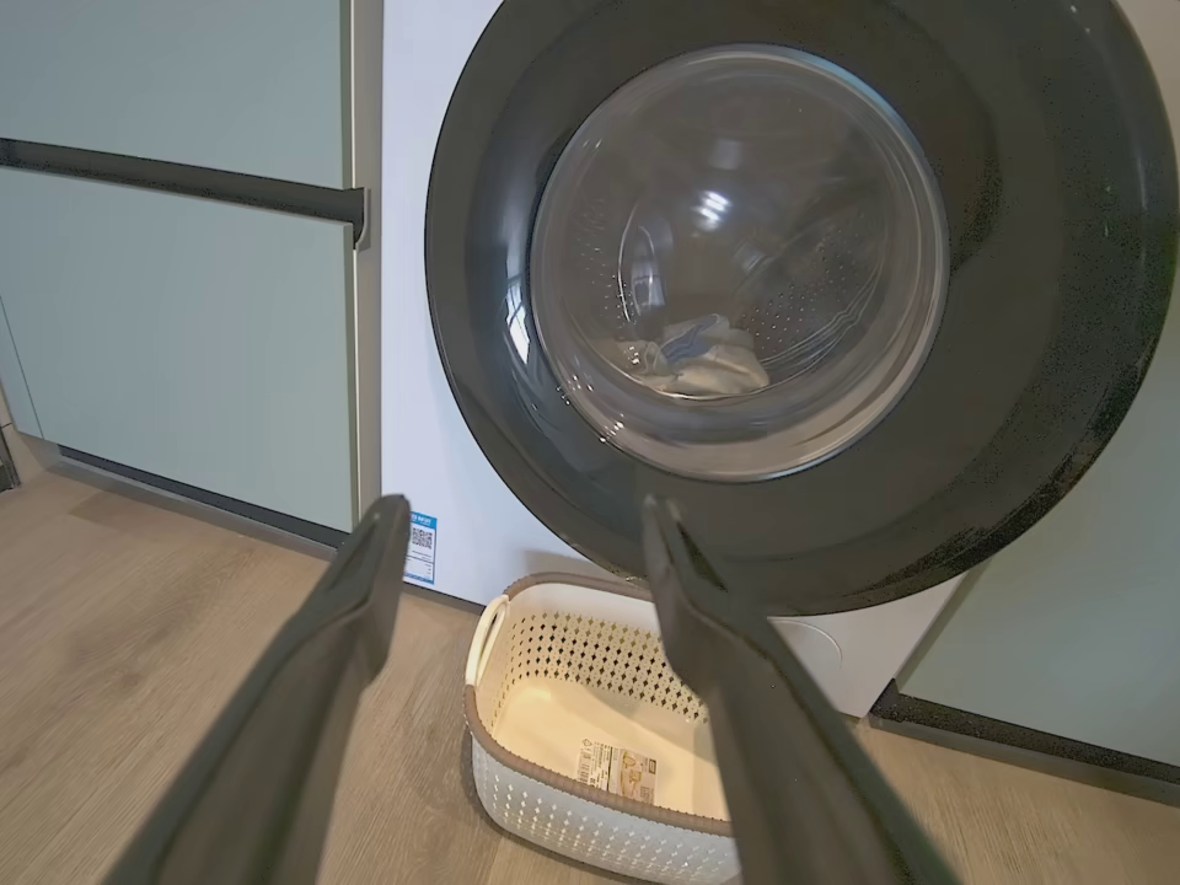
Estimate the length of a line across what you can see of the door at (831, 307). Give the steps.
Actual size ~ 47.4 cm
Edge pixels: (430, 307), (1167, 307)
Size in the image = 1167 - 430 = 737 px
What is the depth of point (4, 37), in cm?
56.9
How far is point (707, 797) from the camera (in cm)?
60.1
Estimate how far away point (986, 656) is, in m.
0.588
